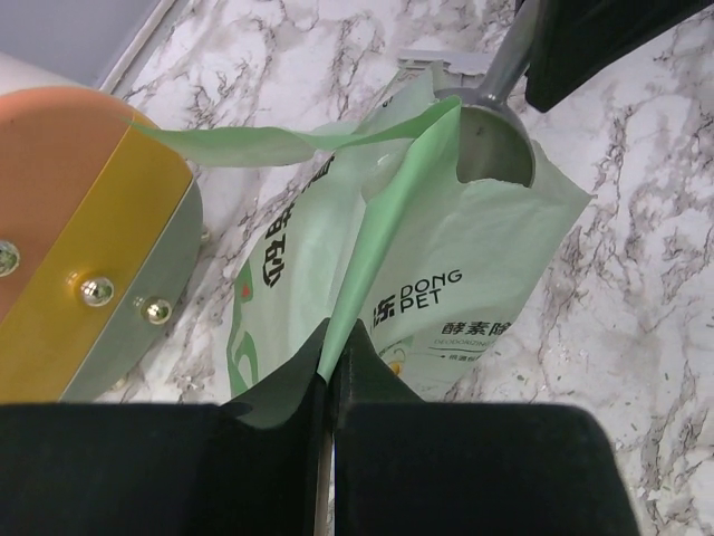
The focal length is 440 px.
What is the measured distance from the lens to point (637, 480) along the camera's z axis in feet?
1.177

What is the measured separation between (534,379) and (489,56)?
32.8cm

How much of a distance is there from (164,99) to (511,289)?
0.440m

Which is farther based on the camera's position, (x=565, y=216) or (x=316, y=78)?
(x=316, y=78)

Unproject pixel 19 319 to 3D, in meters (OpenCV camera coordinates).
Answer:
(-0.198, 0.027, 0.250)

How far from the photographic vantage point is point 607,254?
0.405 m

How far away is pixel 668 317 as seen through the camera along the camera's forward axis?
38.8 centimetres

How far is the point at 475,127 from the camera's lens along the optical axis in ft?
0.638

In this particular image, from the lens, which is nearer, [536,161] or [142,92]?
[536,161]

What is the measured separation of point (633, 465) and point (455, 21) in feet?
1.531

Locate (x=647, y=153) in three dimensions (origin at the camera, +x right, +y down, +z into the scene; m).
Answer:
(0.282, -0.118, 0.425)

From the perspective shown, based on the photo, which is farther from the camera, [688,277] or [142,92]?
[142,92]

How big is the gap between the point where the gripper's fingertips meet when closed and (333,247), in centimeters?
3.7

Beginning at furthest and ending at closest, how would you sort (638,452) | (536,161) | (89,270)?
(638,452), (89,270), (536,161)

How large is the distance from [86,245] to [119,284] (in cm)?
4.9

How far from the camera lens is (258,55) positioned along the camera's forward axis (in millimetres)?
482

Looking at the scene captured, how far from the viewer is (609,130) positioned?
434mm

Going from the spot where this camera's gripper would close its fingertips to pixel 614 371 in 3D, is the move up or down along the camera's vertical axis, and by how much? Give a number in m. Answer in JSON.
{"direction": "down", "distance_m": 0.067}

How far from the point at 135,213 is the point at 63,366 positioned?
0.381 ft

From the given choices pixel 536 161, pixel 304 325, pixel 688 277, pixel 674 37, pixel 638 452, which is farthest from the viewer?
pixel 674 37

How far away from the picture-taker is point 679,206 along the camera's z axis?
411mm

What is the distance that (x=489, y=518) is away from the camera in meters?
0.028

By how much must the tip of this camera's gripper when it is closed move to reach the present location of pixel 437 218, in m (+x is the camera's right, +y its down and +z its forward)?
(0.037, -0.040, 0.024)

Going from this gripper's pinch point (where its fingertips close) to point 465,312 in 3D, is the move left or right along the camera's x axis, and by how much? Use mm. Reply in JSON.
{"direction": "right", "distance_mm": 56}

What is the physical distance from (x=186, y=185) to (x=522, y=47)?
261 millimetres

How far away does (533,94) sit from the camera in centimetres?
17.8

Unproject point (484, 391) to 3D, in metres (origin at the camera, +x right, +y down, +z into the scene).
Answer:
(0.109, 0.103, 0.383)
